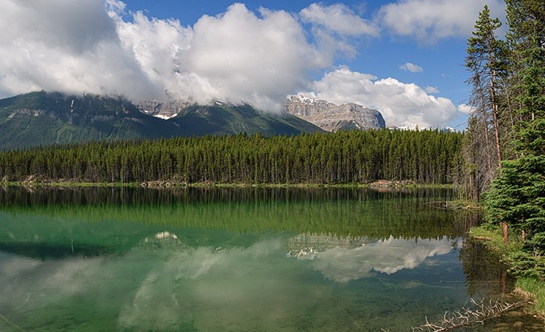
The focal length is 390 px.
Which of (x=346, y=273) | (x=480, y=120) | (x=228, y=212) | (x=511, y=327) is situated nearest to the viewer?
(x=511, y=327)

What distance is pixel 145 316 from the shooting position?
16.9 meters

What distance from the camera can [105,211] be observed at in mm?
62414

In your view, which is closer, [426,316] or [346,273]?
[426,316]

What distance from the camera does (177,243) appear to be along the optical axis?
34522mm

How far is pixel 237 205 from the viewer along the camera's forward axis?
2895 inches

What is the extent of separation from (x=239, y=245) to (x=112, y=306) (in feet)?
53.6

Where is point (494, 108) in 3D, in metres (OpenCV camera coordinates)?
(16.90, -4.39, 30.00)

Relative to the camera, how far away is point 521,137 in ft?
65.3

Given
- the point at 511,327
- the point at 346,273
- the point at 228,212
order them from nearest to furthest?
the point at 511,327
the point at 346,273
the point at 228,212

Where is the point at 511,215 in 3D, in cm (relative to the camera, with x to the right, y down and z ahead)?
(1255, 261, 2065)

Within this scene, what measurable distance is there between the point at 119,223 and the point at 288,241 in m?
24.4

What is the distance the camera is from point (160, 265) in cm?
2646

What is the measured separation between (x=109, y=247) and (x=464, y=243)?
30129mm

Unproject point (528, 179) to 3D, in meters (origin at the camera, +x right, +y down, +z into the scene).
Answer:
(12.69, 0.67, 19.52)

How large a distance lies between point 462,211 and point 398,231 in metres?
22.2

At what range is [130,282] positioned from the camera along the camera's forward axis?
22107 mm

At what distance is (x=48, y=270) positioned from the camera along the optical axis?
24898 mm

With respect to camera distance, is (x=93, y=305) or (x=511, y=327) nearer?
(x=511, y=327)

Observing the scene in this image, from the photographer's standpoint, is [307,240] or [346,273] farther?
[307,240]

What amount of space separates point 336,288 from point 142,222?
34926 mm

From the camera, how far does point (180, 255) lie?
29.6 m

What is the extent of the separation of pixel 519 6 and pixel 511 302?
23467 mm
